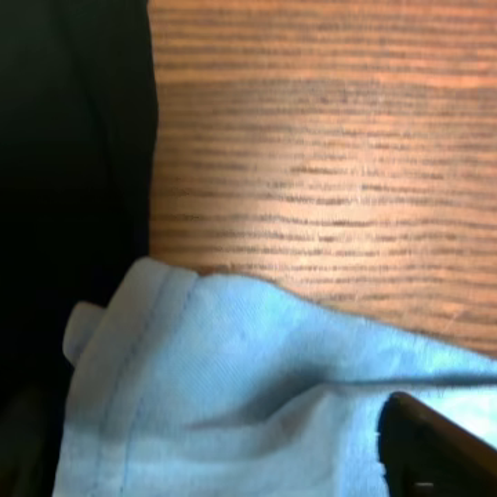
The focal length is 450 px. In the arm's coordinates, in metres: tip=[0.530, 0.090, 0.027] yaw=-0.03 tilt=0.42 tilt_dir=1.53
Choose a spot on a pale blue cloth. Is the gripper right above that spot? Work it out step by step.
Pale blue cloth: pixel (235, 380)
Spot straight below the gripper: (210, 385)
Gap right in the picture ≈ 0.006 m
Gap up in the picture ≈ 0.000 m
Picture right, in the arm's axes = (cos(yaw), sin(yaw)) = (cos(-0.03), sin(-0.03)) = (1.000, -0.030)
Picture up, in the arm's axes = (-sin(yaw), cos(yaw)) = (0.030, 1.000)
Move = gap right × picture right + gap up × picture up = 0.006 × (1.000, -0.030) + 0.000 × (0.030, 1.000) = (0.006, 0.000) m
New position = tip + move = (0.530, 0.090) + (0.006, 0.000) = (0.536, 0.090) m
Length of the move = √(0.006² + 0.000²) = 0.006 m
Lined up (within 0.02 m)? 0.006 < 0.02, so yes
